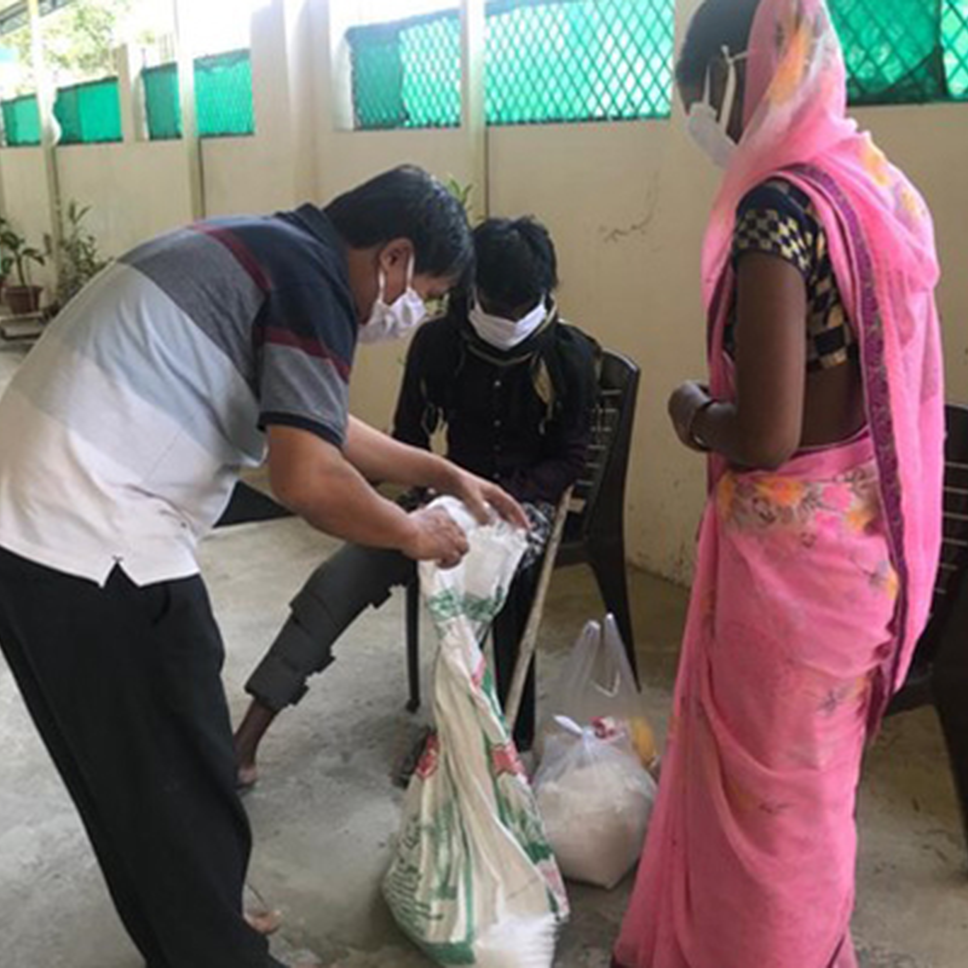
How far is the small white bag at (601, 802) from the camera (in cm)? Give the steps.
Opposite edges: (593, 726), (594, 887)
Actual size ≈ 28.1 cm
Apparent size = √((594 - 593)² + (887 - 726)²) = 161 px
Focal length ≈ 1030 px
Depth = focal length × actual size / apparent size = 1030 × 28.1 / 161 = 179.8 cm
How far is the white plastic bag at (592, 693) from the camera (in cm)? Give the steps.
Opposite edges: (589, 620), (654, 771)
Actual size ≈ 31.8 cm
Apparent size = √((654 - 589)² + (771 - 620)²) = 164 px
Depth = focal length × actual size / apparent size = 1030 × 31.8 / 164 = 199.7 cm
